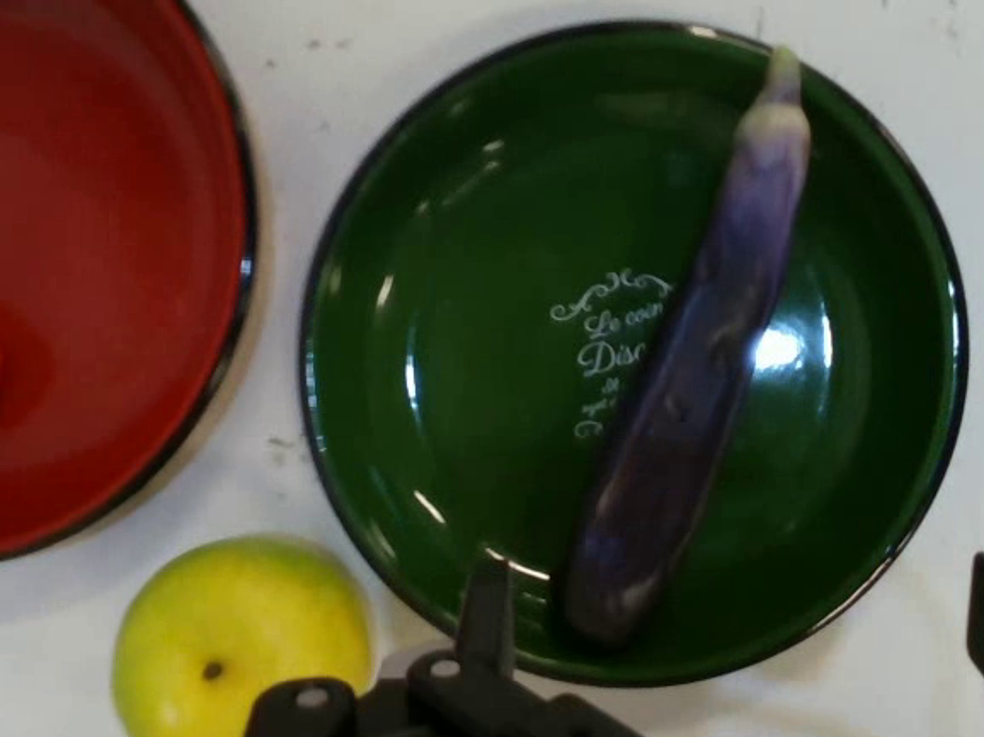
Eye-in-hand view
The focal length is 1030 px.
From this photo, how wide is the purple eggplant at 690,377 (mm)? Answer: 33mm
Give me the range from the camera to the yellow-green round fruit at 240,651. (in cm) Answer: 32.7cm
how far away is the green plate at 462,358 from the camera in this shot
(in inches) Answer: 15.1in
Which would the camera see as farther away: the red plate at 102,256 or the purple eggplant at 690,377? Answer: the red plate
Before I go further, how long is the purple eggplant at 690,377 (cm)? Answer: 19.7cm
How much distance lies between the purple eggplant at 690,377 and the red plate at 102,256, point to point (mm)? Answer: 229mm
